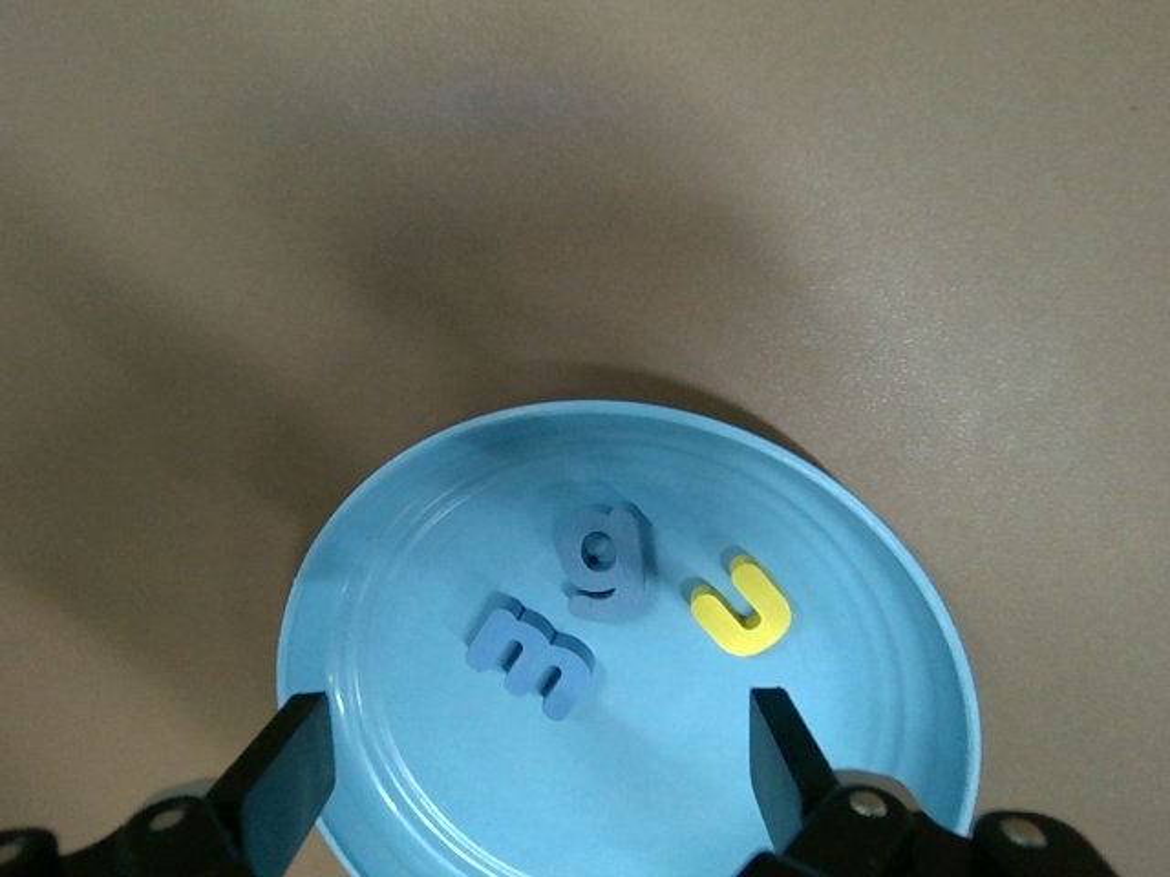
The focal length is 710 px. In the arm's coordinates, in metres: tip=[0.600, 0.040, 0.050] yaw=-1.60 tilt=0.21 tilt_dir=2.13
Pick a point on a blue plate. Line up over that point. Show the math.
Blue plate: at (461, 781)
Going straight down, the gripper lands at: (577, 611)
Offset right in the picture ≈ -0.040 m
Offset up in the picture ≈ -0.064 m
Picture right, in the arm's axes = (cos(yaw), sin(yaw)) = (cos(-1.60), sin(-1.60)) = (-0.029, -1.000)
Picture up, in the arm's axes = (-sin(yaw), cos(yaw)) = (1.000, -0.029)
Move = offset right × picture right + offset up × picture up = -0.040 × (-0.029, -1.000) + (-0.064) × (1.000, -0.029) = (-0.063, 0.042) m
Target = tip + move = (0.600, 0.040) + (-0.063, 0.042) = (0.537, 0.082) m
Distance to move = √((-0.063)² + 0.042²) = 0.076 m
Lined up before the move (within 0.02 m)? 0.076 ≥ 0.02, so no
